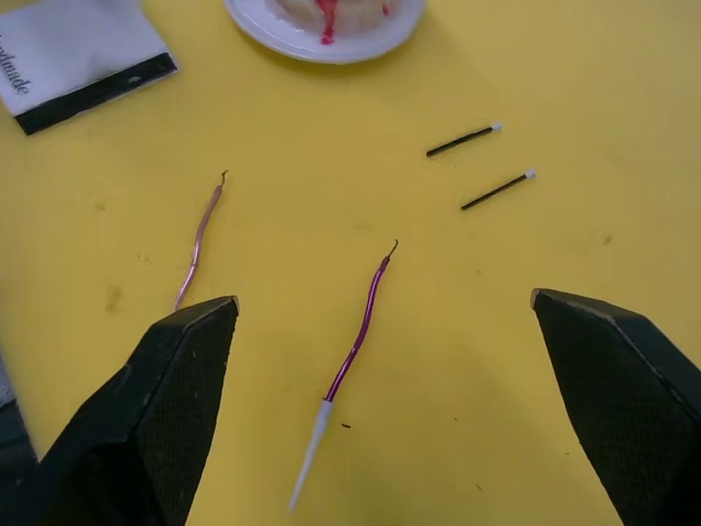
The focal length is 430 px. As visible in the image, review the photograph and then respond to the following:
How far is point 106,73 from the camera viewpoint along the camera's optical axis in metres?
0.23

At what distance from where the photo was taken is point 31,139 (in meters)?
0.22

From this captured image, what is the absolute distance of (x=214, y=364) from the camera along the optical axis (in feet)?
0.28

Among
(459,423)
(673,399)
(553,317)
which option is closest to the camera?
(673,399)

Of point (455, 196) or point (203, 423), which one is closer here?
point (203, 423)

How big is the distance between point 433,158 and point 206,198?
12.7cm

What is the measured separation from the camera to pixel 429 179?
242 millimetres

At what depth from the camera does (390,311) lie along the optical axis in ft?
0.69

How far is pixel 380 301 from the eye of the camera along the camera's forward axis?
0.21 m

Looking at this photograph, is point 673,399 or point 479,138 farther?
point 479,138

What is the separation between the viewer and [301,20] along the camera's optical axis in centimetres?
24.2

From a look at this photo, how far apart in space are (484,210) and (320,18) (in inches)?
5.67

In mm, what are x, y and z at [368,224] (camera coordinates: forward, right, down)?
(226, 10, -19)

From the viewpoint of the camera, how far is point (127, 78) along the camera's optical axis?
23.1 centimetres

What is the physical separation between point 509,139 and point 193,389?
242mm

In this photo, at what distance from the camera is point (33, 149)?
8.58 inches

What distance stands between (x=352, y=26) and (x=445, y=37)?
70 mm

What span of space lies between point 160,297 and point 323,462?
0.340 feet

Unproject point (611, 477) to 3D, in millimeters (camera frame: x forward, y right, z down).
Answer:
(74, 45, 38)

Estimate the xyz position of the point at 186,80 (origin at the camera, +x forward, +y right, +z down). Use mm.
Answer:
(243, -93, -103)

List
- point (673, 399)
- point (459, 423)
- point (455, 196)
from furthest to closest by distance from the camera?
point (455, 196) > point (459, 423) > point (673, 399)

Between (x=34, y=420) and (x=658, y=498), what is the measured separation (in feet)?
0.70

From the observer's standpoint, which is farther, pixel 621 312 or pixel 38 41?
pixel 38 41
